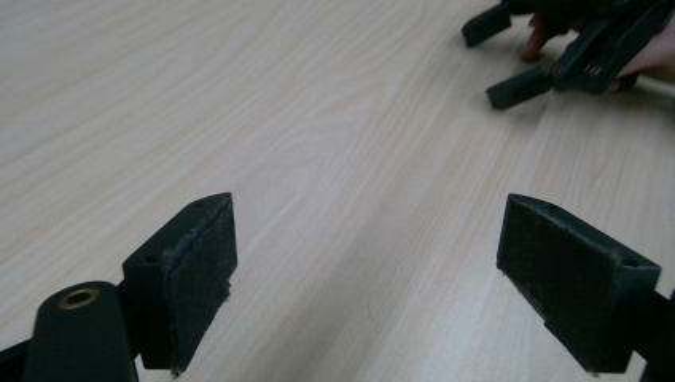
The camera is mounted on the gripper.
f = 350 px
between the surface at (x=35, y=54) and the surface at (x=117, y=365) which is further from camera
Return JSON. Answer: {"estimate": "surface at (x=35, y=54)"}
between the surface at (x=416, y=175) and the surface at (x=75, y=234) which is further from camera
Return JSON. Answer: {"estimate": "surface at (x=416, y=175)"}
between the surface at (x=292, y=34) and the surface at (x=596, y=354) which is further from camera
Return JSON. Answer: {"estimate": "surface at (x=292, y=34)"}
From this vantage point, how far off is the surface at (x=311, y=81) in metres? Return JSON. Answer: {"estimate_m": 0.268}
